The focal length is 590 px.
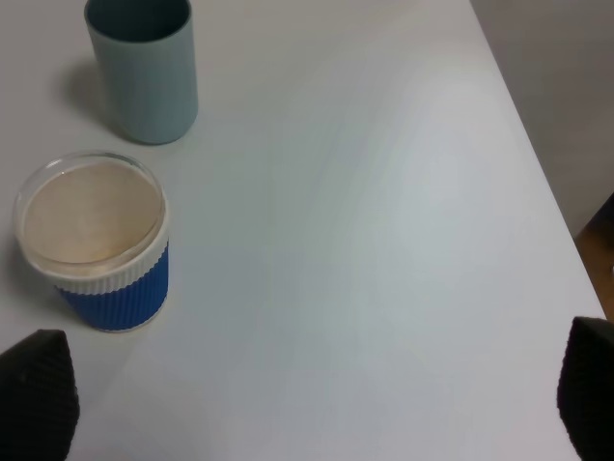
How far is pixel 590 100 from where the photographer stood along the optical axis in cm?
86.9

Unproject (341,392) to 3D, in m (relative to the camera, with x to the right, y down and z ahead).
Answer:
(0.020, 0.096, 0.349)

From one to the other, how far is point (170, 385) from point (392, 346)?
0.450 feet

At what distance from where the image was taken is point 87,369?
33.9 centimetres

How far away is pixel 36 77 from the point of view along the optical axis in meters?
0.478

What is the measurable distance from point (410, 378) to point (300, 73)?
0.954ft

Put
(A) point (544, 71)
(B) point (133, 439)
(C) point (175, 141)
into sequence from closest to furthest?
(B) point (133, 439)
(C) point (175, 141)
(A) point (544, 71)

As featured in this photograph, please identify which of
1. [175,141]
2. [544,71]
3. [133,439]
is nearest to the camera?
[133,439]

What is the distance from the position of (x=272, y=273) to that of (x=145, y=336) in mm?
91

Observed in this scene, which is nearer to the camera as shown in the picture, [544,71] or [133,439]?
[133,439]

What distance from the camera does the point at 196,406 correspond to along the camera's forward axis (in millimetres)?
333

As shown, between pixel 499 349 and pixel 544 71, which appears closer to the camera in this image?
pixel 499 349

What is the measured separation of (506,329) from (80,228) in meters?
0.272

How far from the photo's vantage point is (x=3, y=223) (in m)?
0.392

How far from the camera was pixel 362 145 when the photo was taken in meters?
0.480

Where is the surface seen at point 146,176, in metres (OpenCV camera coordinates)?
(-0.087, -0.029, 0.320)

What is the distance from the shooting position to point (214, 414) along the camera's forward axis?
332 millimetres

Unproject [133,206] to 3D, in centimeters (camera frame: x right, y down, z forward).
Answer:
(-9.6, -1.3, 32.7)

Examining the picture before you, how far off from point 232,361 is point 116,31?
23.5 cm

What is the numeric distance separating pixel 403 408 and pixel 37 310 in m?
0.226

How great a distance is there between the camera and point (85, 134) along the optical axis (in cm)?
44.8

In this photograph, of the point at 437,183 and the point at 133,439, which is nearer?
the point at 133,439

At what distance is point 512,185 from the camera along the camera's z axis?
0.473 metres
